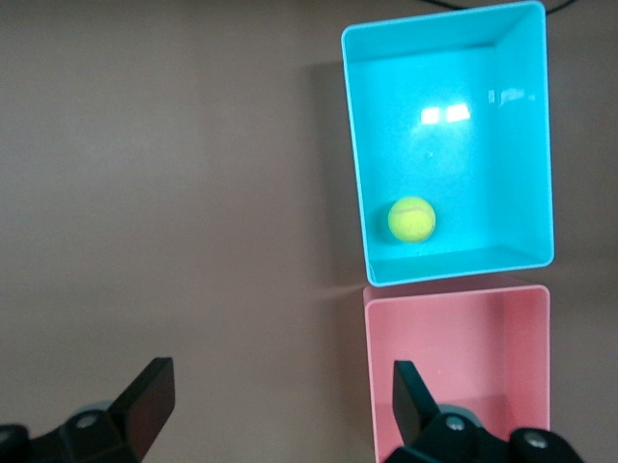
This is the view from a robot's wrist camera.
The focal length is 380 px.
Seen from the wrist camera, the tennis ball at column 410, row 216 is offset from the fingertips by 152 mm to the right.
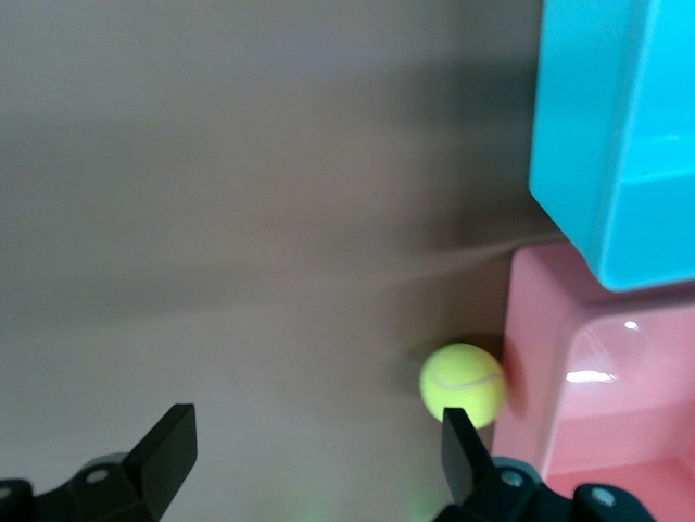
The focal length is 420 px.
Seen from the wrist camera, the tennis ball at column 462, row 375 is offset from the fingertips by 102 mm to the right.
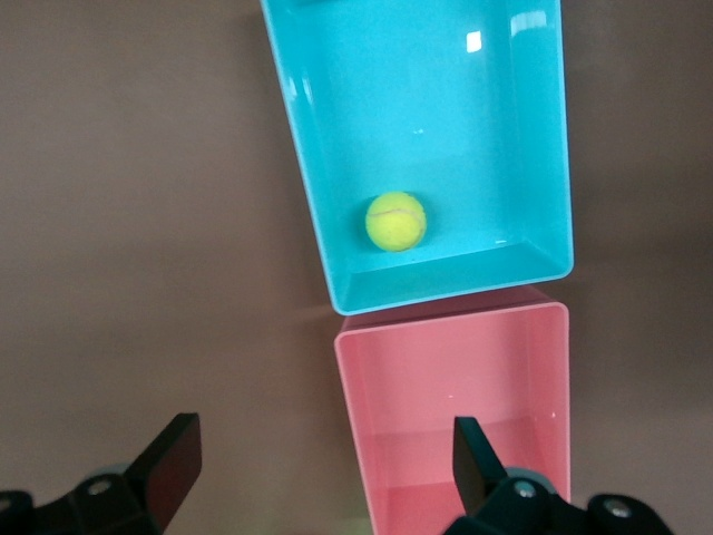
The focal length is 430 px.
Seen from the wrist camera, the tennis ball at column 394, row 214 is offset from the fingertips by 51 mm to the right.
